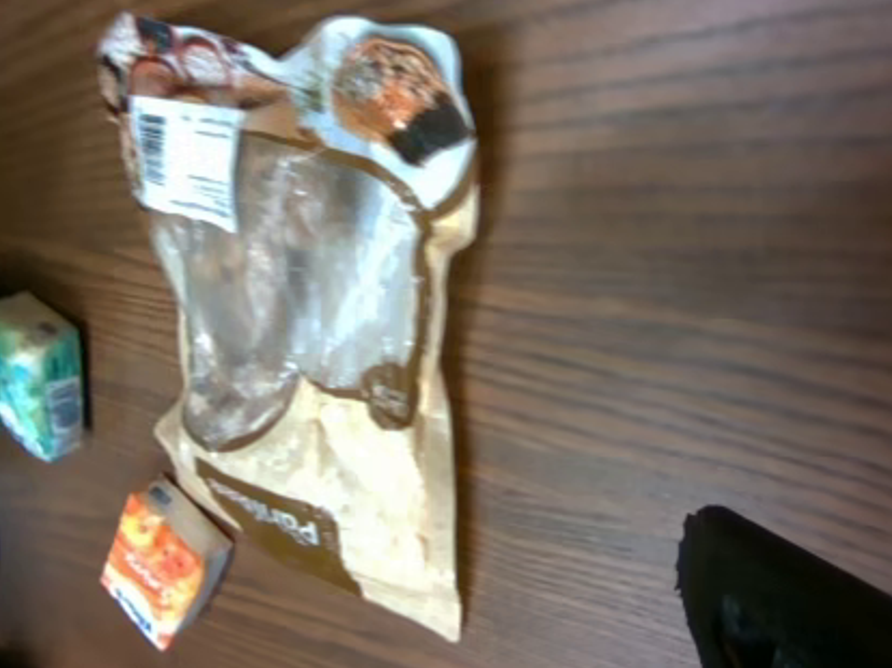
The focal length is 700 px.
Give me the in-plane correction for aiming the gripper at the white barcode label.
I'd say 2.2 inches left and 0.7 inches up.

